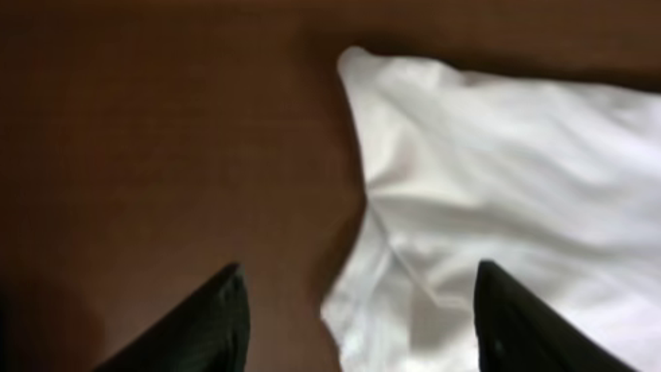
Operator: By how much, and which way, is the white fabric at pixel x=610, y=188 off to the side of the gripper? A rough figure will do.
Robot: 15 centimeters to the right
Operator: Where along the depth axis is the white fabric, counting from the camera? A rough figure will do.
Robot: Approx. 26 centimeters
